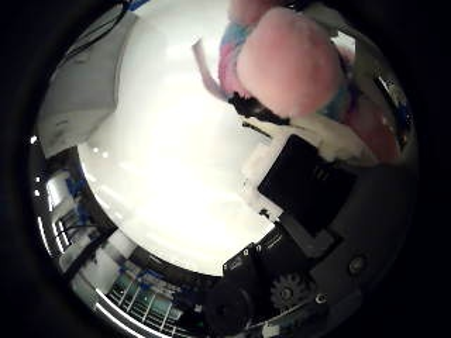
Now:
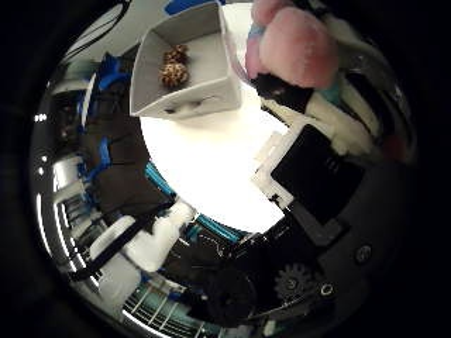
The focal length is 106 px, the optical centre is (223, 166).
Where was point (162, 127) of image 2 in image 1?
[84, 150]
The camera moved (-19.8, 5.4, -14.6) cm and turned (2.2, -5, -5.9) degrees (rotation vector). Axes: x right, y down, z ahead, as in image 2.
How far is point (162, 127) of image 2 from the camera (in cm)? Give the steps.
Match in image 1: (84, 150)
Lens distortion: too large to triangulate
Estimated depth ≈ 34.3 cm
